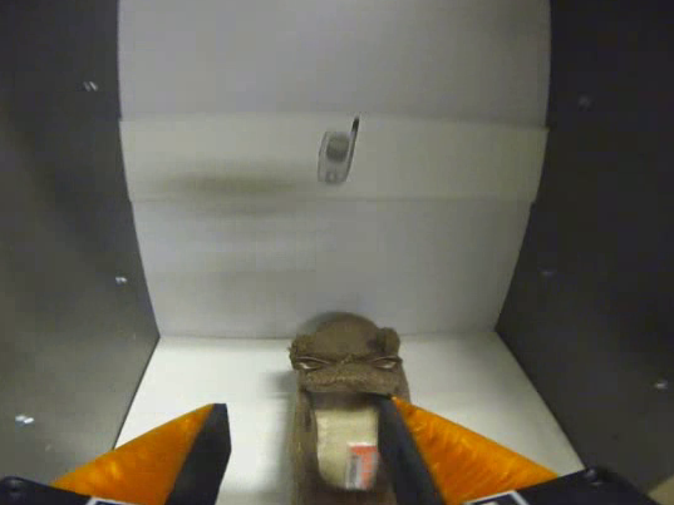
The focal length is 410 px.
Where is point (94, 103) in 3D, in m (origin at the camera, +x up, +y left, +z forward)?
(0.110, 0.154, 0.215)

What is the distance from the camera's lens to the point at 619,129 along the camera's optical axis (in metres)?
0.21

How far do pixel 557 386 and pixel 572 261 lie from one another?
114 millimetres

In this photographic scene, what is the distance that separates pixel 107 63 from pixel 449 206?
28.7cm

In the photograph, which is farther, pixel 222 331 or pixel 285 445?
pixel 222 331

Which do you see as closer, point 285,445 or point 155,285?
point 285,445

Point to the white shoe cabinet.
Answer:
[334,58]

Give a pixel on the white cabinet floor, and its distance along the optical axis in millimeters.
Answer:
(196, 385), 293 millimeters

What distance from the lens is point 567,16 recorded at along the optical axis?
0.749 ft

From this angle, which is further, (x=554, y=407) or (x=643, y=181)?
(x=554, y=407)

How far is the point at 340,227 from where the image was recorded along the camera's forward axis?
0.32 m

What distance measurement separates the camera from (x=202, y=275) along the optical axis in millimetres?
330

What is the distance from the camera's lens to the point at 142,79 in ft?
0.81

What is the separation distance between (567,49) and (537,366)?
0.29m

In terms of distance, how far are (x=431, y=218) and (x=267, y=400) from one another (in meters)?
0.21

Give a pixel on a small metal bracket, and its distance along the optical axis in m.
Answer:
(338, 153), 0.291 m

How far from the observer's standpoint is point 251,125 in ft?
0.90

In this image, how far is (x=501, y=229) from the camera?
1.108ft

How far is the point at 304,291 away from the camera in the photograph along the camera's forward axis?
13.70 inches

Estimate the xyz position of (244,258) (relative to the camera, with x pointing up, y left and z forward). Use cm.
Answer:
(-0.6, 7.5, 32.6)
